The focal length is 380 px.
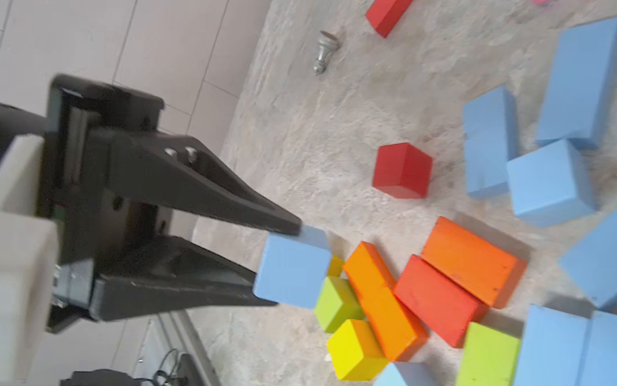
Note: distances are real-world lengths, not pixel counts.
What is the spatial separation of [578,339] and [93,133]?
23.4 cm

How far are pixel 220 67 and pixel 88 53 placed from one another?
0.635ft

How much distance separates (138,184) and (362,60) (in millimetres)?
293

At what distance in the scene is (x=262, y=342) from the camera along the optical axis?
1.371 ft

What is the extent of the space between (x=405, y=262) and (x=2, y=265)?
0.775 feet

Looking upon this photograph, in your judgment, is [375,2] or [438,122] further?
[375,2]

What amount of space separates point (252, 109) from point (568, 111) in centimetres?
48.9

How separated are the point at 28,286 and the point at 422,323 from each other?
0.221m

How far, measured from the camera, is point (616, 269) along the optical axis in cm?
15.8

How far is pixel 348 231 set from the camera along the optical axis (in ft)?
1.140

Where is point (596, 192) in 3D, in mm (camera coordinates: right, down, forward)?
(151, 0, 187)

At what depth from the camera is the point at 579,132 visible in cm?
18.9

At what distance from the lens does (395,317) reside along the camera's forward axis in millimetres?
256

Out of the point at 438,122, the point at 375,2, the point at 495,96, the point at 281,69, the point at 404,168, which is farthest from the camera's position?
the point at 281,69

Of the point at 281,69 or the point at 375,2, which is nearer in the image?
the point at 375,2

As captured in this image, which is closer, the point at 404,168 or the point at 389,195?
the point at 404,168

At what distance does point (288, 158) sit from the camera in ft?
1.587

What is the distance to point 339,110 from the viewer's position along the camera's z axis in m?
0.415

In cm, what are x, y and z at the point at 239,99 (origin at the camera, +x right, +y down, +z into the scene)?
(-12.3, -15.6, 73.9)

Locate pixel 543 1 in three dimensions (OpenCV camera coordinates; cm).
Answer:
(15.4, -11.5, 24.4)

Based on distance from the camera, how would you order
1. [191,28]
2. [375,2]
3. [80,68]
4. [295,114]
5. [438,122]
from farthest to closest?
[191,28] → [80,68] → [295,114] → [375,2] → [438,122]

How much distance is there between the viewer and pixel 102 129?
17.9 cm

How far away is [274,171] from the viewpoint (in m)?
0.503
